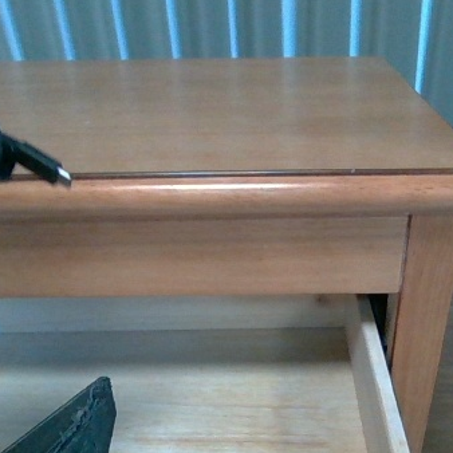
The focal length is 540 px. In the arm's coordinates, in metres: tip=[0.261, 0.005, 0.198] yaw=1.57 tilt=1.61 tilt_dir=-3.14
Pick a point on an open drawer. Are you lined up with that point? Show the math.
Open drawer: at (252, 413)
Going straight down, the gripper lands: below the image
Offset right in the image ~ -0.037 m
Offset up in the image ~ 0.237 m
Image right, in the arm's axes = (cos(yaw), sin(yaw)) = (cos(1.57), sin(1.57)) = (0.001, 1.000)
Image up, in the arm's axes = (-sin(yaw), cos(yaw)) = (-1.000, 0.001)
Move = offset right * image right + offset up * image up = -0.037 * (0.001, 1.000) + 0.237 * (-1.000, 0.001) = (-0.237, -0.037) m
Goal = tip + move = (0.261, 0.005) + (-0.237, -0.037) = (0.024, -0.032) m
Length of the move = sqrt((-0.237)**2 + (-0.037)**2) = 0.240 m
Lined up (within 0.02 m)? 0.240 >= 0.02, so no
